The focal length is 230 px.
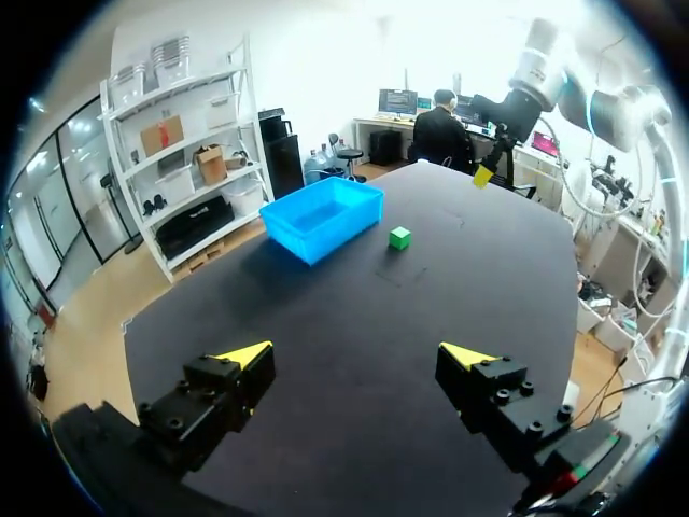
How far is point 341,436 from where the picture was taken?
193 millimetres

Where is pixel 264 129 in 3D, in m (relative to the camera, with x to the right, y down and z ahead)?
(-0.820, -1.209, 1.676)

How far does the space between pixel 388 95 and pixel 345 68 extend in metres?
0.66

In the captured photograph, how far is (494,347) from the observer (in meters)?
0.26

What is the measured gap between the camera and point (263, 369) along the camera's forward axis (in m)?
0.09

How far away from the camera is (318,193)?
0.54 m

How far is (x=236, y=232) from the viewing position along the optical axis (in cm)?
179.3

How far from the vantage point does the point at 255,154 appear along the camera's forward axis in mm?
1626

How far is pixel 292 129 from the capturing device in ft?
6.56

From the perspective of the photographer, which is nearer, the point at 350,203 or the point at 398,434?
the point at 398,434

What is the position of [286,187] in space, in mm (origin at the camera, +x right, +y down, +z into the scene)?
(-650, -722, 2020)

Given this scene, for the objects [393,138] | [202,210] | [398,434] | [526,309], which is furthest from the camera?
[393,138]

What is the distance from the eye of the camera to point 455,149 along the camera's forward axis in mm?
1528

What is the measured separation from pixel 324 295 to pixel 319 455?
0.776 ft

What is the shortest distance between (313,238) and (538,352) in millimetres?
418

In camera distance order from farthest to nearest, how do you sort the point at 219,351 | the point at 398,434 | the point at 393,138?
the point at 393,138, the point at 219,351, the point at 398,434

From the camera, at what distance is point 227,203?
5.432 feet

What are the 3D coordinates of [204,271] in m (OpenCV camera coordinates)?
(-0.322, 0.018, 0.407)

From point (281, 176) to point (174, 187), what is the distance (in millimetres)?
1006

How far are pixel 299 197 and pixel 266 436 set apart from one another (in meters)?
0.48

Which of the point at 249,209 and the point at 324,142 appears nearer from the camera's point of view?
the point at 249,209

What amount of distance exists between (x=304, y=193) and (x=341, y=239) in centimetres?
16.5

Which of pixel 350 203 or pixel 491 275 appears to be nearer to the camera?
pixel 491 275
